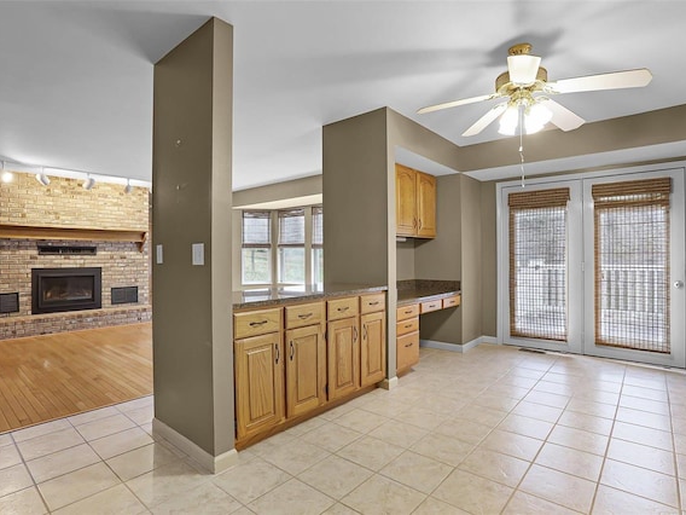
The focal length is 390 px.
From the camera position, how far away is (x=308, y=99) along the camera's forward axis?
3275mm

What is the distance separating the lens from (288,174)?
6.15 metres

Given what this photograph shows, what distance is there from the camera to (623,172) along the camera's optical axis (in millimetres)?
4267

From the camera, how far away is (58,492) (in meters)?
2.02

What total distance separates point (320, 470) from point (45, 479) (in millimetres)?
1499

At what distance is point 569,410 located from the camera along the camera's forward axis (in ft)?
9.90

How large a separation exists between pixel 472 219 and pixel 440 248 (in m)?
0.58

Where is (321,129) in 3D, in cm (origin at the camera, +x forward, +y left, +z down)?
(403, 22, -130)

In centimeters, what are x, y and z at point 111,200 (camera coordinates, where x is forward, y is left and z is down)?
(666, 392, -97)

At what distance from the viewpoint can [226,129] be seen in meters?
2.24

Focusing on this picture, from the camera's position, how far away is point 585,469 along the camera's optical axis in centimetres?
219

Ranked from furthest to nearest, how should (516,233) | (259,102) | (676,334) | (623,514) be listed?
(516,233) → (676,334) → (259,102) → (623,514)

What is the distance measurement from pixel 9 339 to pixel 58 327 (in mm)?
597

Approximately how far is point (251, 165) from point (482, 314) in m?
3.75

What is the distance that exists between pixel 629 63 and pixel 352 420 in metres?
3.13

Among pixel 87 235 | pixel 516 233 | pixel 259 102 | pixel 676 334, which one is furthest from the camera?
pixel 87 235

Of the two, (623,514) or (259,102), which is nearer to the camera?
(623,514)

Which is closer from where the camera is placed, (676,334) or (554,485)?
(554,485)

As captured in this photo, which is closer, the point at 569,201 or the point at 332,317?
the point at 332,317

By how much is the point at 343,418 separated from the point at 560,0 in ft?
9.45

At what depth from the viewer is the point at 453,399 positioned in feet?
10.6

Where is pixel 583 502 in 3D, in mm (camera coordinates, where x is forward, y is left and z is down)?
(1902, -1163, 1182)

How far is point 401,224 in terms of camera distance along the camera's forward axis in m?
4.22
